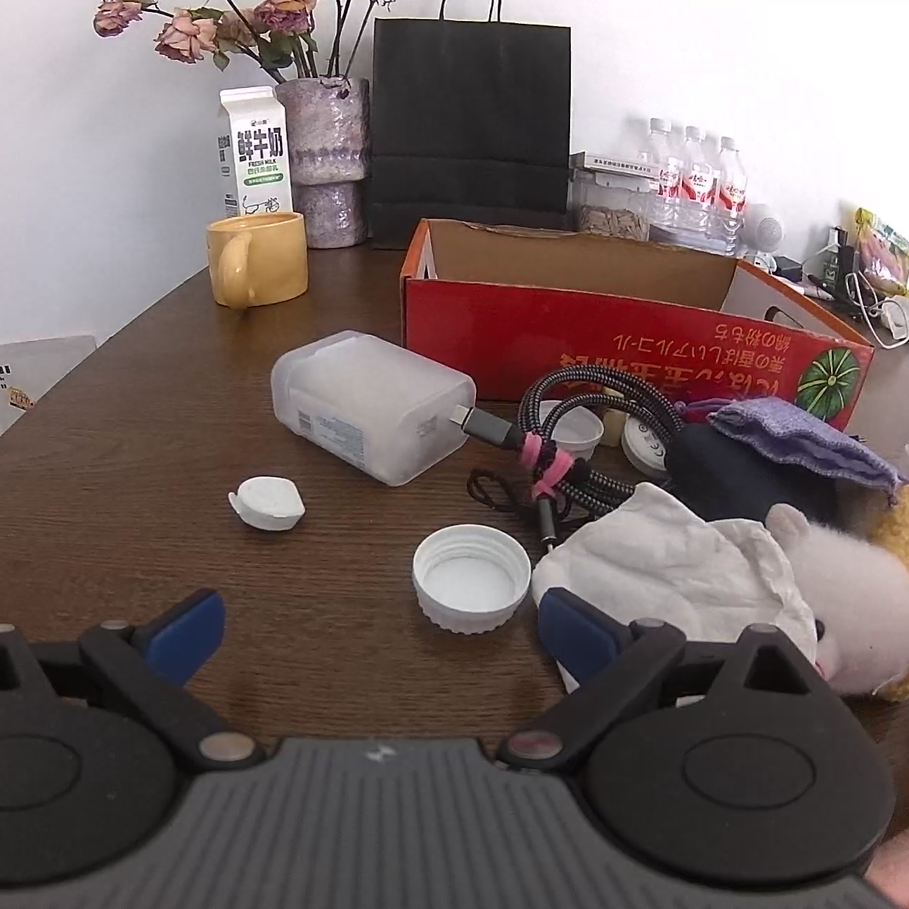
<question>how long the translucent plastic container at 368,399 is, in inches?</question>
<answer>3.9 inches</answer>
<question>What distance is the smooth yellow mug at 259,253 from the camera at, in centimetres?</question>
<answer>42.9 centimetres</answer>
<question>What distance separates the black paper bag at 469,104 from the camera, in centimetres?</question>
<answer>53.7 centimetres</answer>
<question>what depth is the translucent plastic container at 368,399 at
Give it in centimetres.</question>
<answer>22.6 centimetres</answer>
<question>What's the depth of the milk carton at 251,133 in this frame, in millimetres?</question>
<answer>524 millimetres</answer>
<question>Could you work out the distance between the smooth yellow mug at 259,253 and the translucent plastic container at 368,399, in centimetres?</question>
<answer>27.7 centimetres</answer>
